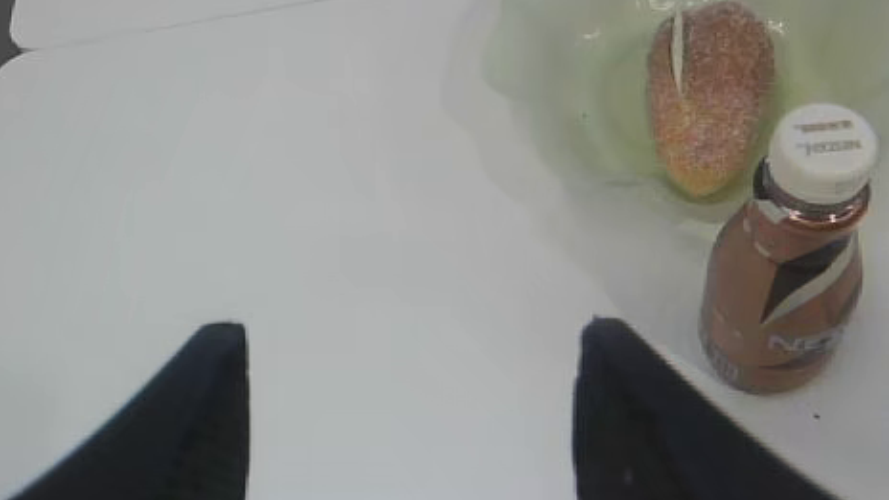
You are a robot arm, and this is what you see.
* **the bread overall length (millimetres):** 100
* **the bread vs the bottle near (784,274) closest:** bottle
